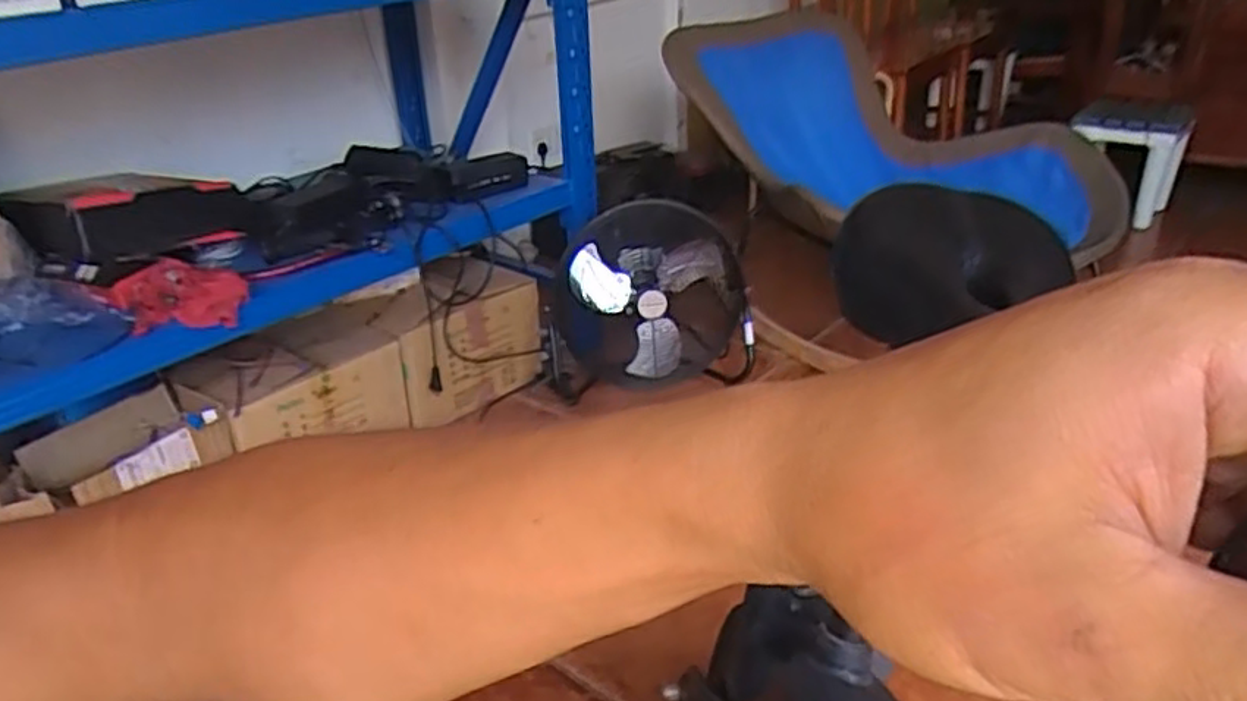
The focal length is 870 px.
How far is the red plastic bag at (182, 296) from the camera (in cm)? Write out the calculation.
Endpoints: (98, 296), (249, 285)
Physical span ≈ 22.0 cm
Span in pixels = √((249 - 98)² + (296 - 285)²) = 151 px
Distance from the camera = focal length · physical span / span in pixels = 870 · 22.0 / 151 = 126.8 cm
